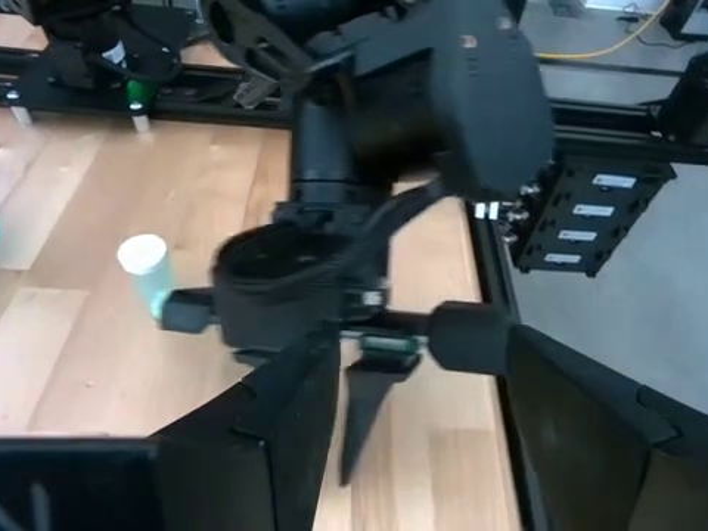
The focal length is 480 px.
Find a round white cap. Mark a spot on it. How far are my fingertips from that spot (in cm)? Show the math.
Where the fingertips would meet: pixel (423, 353), depth ~ 11.0 cm
Round white cap: pixel (143, 250), depth ~ 28.7 cm
Forward = object depth - fingertip depth = 28.7 - 11.0 = 17.7 cm
Right of the fingertips ~ -15.2 cm
Down from the fingertips ~ -3.1 cm
Total distance = sqrt(forward**2 + right**2 + down**2) = sqrt(17.7**2 + (-15.2)**2 + (-3.1)**2) = 23.5 cm
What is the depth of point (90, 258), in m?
0.355
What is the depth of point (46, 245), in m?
0.359
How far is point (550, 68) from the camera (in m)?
2.648
